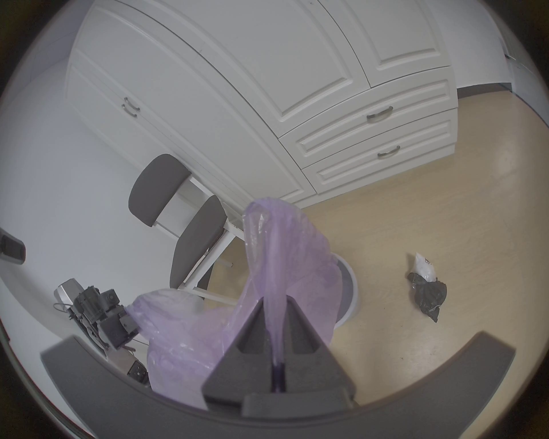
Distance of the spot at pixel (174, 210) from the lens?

Looks like 107.1 cm.

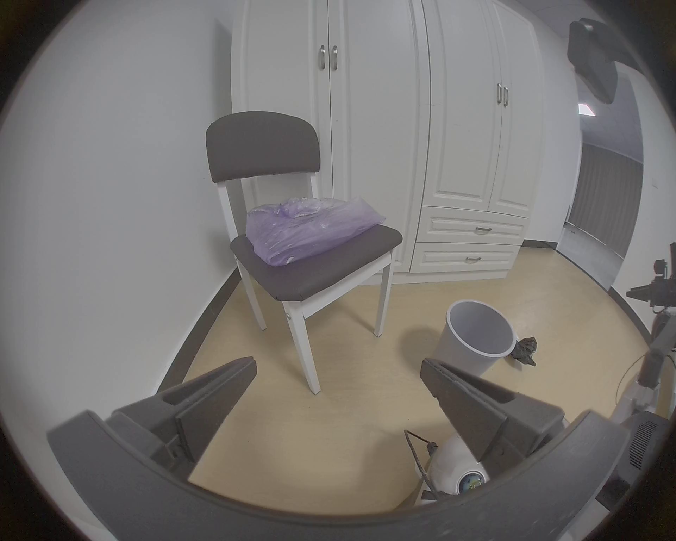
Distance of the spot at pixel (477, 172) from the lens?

Looks like 65.9 cm.

